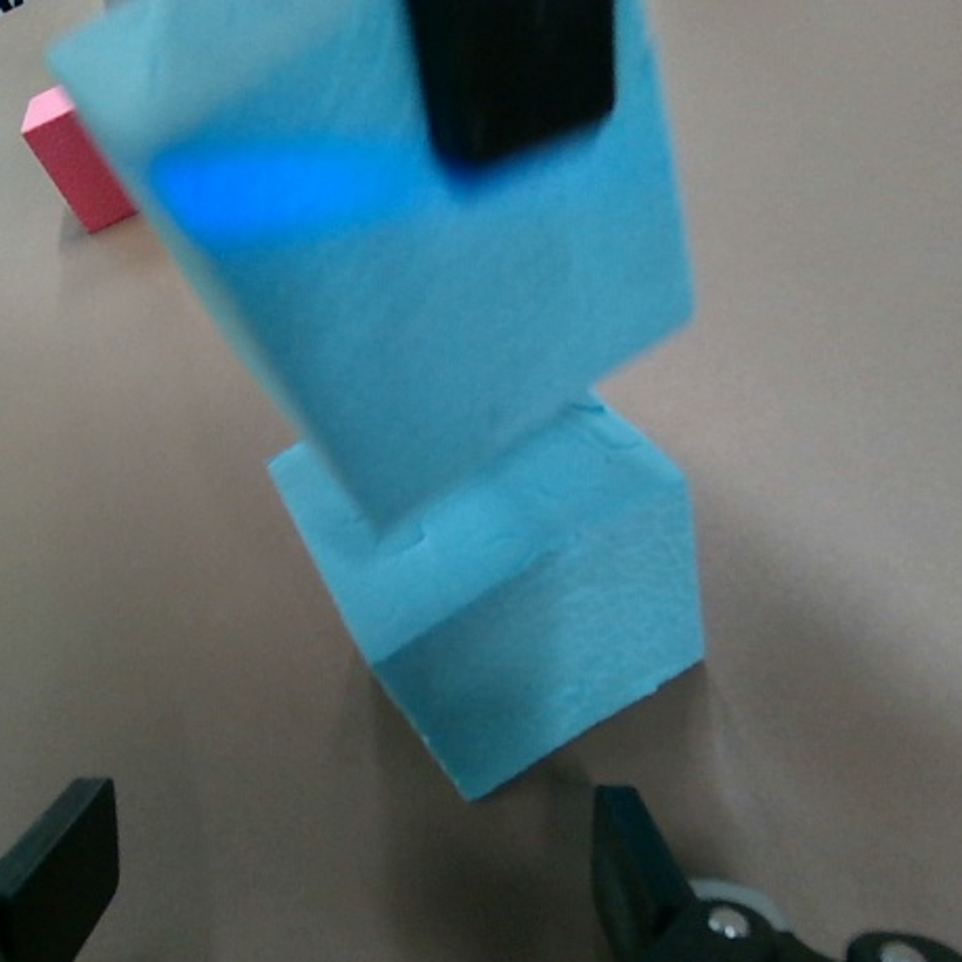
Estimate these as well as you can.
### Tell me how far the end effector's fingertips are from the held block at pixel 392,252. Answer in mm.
113 mm from the fingertips.

